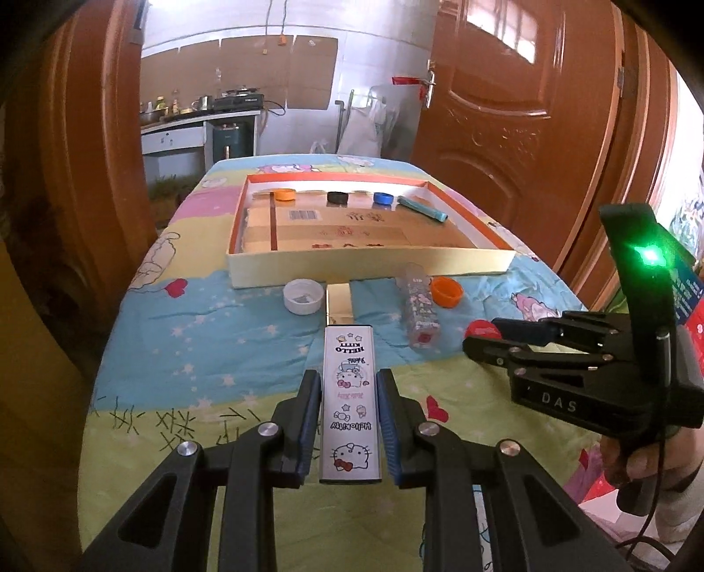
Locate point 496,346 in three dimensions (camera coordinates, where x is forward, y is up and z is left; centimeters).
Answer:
(16.2, -2.7, -9.9)

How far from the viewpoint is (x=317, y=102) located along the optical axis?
1.634m

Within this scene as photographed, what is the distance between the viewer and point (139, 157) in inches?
7.54

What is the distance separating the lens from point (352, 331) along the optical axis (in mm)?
136

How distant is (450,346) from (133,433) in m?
0.223

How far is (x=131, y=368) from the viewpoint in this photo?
135mm

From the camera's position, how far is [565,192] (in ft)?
1.485

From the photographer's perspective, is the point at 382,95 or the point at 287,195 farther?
the point at 382,95

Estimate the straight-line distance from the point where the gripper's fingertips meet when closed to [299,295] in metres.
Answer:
0.088

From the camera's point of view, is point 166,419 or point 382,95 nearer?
point 166,419

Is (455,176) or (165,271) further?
(455,176)

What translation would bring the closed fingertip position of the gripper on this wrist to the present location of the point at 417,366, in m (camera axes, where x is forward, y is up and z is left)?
(0.046, -0.005, -0.046)

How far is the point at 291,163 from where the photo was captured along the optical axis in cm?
53.1

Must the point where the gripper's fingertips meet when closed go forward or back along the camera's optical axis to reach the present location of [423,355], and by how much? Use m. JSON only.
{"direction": "forward", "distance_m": 0.053}

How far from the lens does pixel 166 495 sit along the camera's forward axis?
0.047 meters

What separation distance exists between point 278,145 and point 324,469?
2.178 metres

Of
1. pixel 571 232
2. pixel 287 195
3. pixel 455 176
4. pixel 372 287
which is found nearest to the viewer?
pixel 372 287

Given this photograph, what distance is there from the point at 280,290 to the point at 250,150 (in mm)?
1706

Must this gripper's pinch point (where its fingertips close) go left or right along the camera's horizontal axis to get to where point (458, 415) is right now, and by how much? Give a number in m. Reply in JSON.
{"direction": "right", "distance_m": 0.069}

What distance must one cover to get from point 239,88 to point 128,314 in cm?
211.5

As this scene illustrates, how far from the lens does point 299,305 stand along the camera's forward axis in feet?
0.626

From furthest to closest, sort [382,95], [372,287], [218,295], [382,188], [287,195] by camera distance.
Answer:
[382,95], [382,188], [287,195], [372,287], [218,295]

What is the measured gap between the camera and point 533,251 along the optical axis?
1.948 ft

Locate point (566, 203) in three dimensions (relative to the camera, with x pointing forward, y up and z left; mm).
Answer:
(459, 254, -527)

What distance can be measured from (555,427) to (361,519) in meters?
0.152

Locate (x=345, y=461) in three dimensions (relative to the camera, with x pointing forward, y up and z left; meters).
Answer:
(0.096, -0.062, 0.002)

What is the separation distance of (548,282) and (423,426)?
0.338 metres
